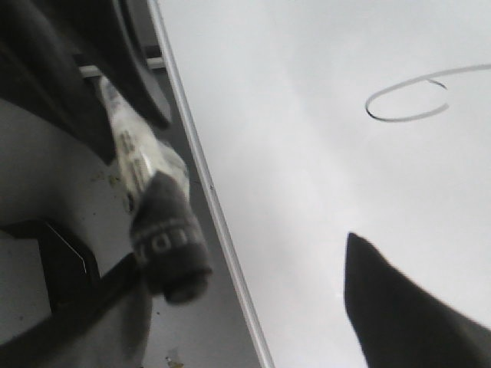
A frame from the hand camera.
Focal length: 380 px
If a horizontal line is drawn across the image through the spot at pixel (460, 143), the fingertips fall below it.
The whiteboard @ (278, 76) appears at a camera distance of 39 cm.
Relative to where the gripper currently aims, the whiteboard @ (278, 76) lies 3 cm to the right and 3 cm up.
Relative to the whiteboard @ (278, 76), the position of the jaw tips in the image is lower.
